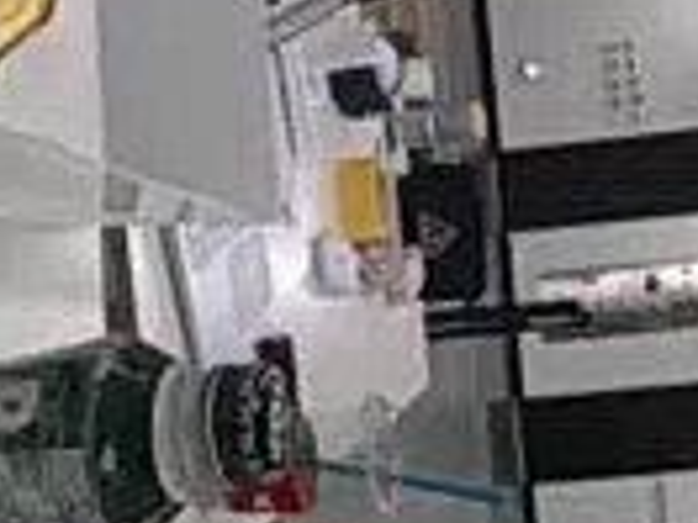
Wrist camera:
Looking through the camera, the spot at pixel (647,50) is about 27.0 ft away.
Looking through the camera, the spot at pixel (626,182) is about 26.7 ft away.
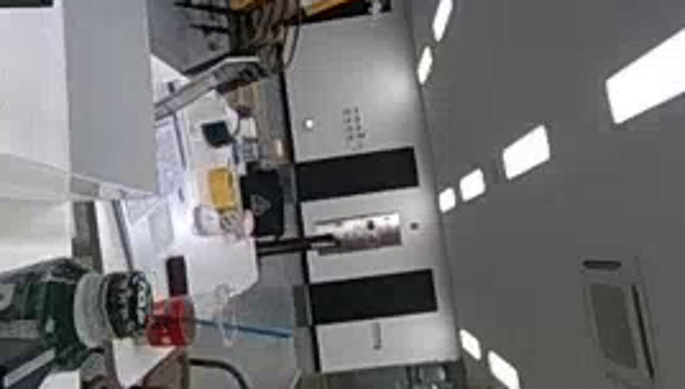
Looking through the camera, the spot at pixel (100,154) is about 1.7 ft away.
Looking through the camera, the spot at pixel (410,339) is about 27.6 ft away.
